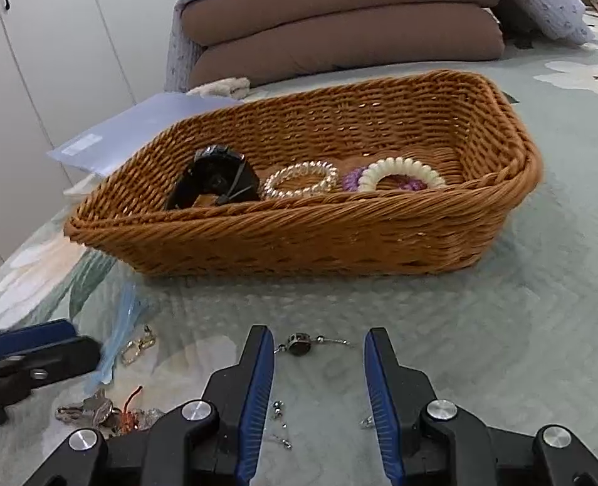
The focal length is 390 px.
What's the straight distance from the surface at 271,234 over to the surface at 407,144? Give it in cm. 16.5 centimetres.
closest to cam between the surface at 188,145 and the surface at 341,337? The surface at 341,337.
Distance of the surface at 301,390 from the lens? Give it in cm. 16.2 centimetres.
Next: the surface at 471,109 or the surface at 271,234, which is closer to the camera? The surface at 271,234.
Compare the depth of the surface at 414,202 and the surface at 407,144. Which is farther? The surface at 407,144.
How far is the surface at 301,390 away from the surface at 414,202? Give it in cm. 9.4 centimetres.
